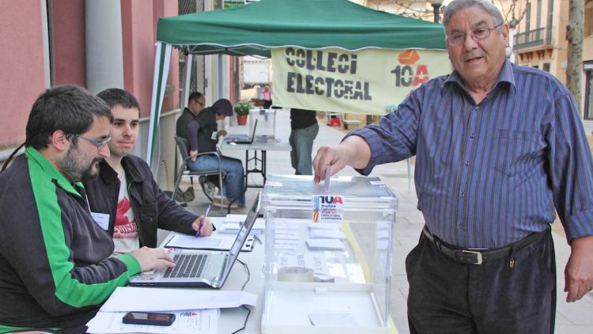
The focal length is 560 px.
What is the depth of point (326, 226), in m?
2.891
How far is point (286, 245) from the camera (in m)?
2.254
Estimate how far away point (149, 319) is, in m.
1.763
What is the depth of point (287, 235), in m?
2.150
